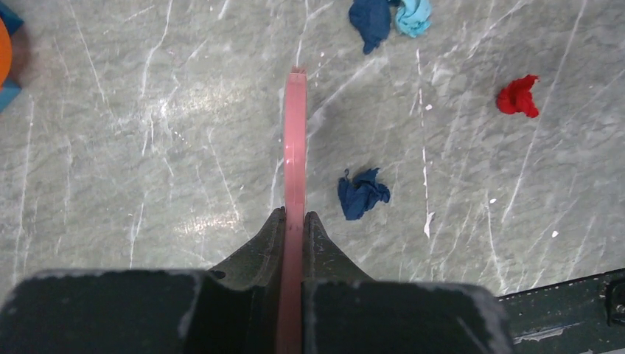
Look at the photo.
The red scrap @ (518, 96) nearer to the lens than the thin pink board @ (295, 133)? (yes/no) no
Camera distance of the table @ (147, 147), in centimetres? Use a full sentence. The estimated depth of the table @ (147, 147) from the camera is 31.0 centimetres.
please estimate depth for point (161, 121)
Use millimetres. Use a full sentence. From the viewpoint of this photo, point (161, 121) is 307 millimetres away.
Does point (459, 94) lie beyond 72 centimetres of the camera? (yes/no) no
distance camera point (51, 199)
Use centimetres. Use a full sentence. The distance from the camera to point (51, 199) is 30.7 centimetres.
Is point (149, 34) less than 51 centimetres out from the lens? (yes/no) yes
